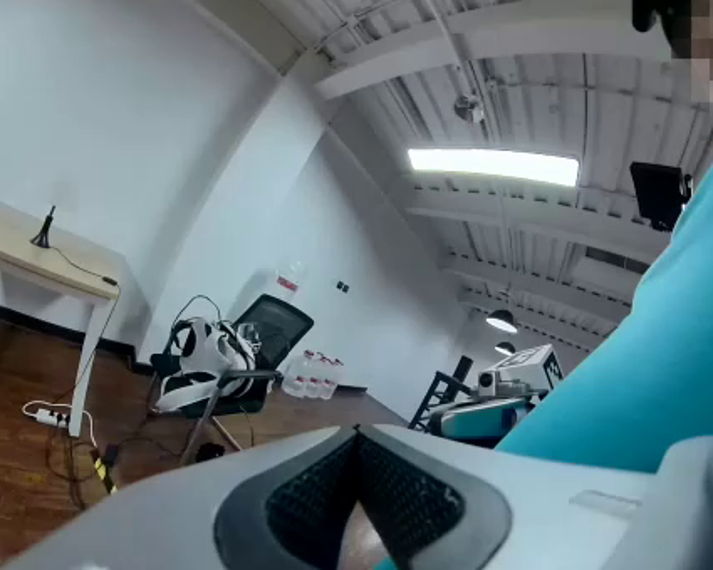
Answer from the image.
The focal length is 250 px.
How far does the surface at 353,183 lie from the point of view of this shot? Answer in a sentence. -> From the viewpoint of this photo, the surface at 353,183 is 3.57 metres away.
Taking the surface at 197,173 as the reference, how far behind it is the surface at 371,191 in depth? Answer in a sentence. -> Taking the surface at 197,173 as the reference, the surface at 371,191 is farther away by 1.87 metres.
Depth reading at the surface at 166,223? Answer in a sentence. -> The range from the camera to the surface at 166,223 is 1.87 metres.
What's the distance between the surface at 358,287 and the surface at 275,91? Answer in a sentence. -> The 3D distance between the surface at 358,287 and the surface at 275,91 comes to 2.83 metres.
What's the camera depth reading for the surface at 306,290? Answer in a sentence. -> In this image, the depth of the surface at 306,290 is roughly 3.23 metres.
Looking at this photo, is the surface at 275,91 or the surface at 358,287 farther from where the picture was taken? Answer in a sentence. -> Comparing the surface at 275,91 with the surface at 358,287, the object at greater depth is the surface at 358,287.
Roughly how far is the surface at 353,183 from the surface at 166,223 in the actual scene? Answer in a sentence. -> A string stretched from the surface at 353,183 to the surface at 166,223 would measure 2.52 metres.
